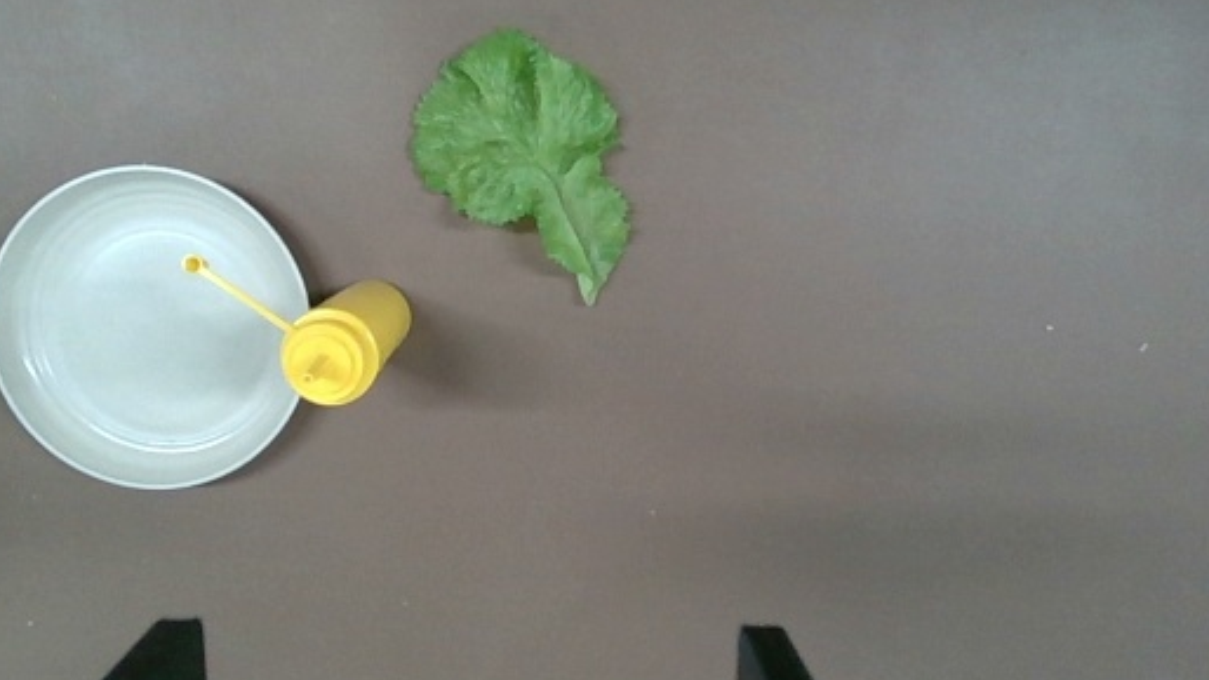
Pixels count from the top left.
What's the actual width across the lettuce? Answer: I'd put it at 146 millimetres.
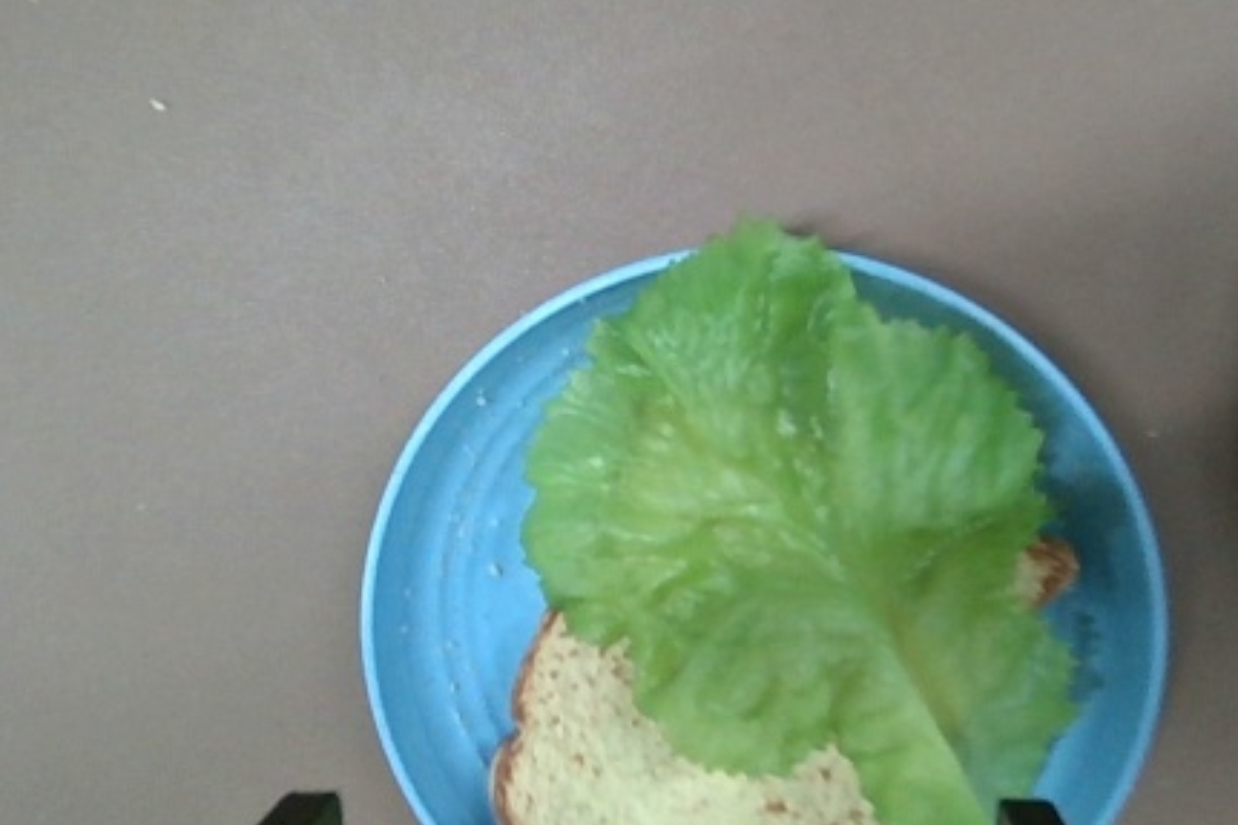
What's the actual width across the crinkly green lettuce leaf? Answer: I'd put it at 146 millimetres.
